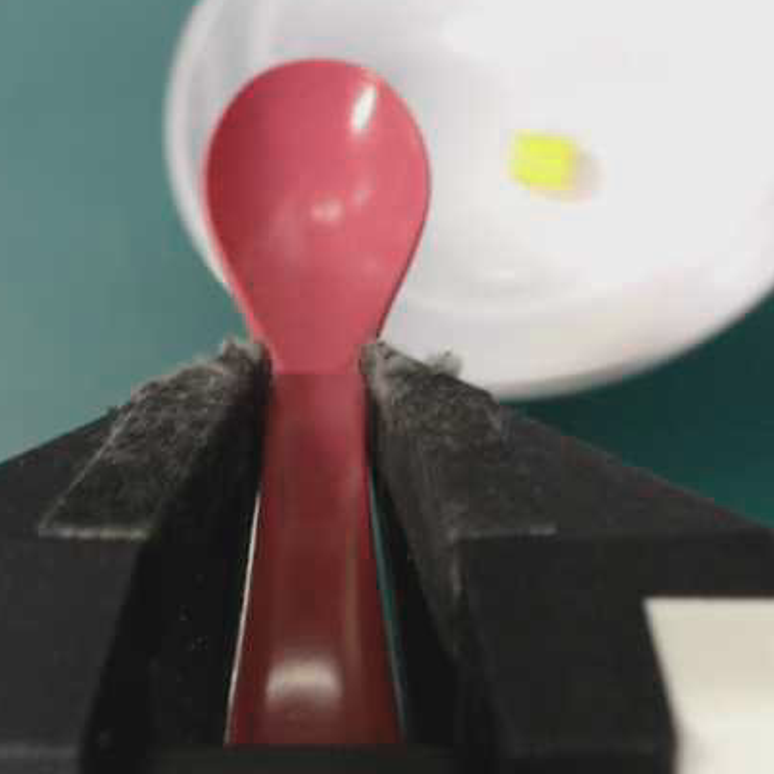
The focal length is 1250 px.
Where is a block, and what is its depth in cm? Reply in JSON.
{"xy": [542, 162], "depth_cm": 32.8}
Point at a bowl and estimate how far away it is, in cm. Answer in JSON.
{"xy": [730, 25], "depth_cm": 31.7}
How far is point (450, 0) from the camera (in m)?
0.346
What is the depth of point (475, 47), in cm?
35.1
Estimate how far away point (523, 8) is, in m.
0.348
